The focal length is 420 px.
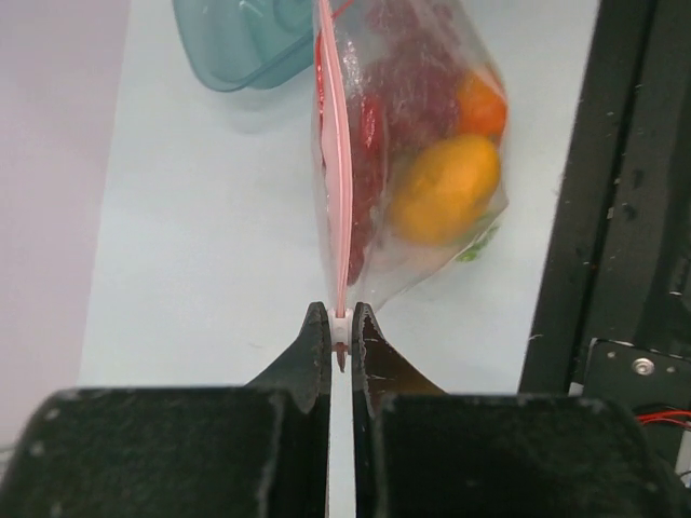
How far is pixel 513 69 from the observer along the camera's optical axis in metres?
0.40

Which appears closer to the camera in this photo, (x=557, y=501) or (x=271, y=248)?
(x=557, y=501)

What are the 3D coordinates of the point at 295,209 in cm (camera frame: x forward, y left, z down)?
(51.3, 6.6, -6.4)

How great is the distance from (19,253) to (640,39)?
0.81 meters

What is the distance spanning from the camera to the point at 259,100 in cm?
54.6

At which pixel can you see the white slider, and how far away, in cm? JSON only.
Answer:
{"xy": [342, 327], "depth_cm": 12.4}

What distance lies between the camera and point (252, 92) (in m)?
0.55

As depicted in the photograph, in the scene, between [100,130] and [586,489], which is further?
[100,130]

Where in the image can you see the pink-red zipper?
(337, 162)

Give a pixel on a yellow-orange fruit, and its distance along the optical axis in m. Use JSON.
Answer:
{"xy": [445, 187], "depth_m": 0.281}

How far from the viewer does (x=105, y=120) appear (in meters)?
0.70

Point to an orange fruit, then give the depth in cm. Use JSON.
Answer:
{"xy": [483, 103], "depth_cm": 30.8}

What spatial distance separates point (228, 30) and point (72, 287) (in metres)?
0.49

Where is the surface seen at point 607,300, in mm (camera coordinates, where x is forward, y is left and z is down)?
(351, -216, 32)

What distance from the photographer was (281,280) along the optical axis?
20.52 inches

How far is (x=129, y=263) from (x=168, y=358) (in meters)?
0.17

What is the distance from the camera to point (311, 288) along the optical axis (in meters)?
0.50

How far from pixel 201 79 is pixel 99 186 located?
0.35 metres

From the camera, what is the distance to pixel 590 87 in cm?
36.8

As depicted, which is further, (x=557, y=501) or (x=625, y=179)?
(x=625, y=179)

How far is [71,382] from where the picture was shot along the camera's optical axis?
73.8 centimetres
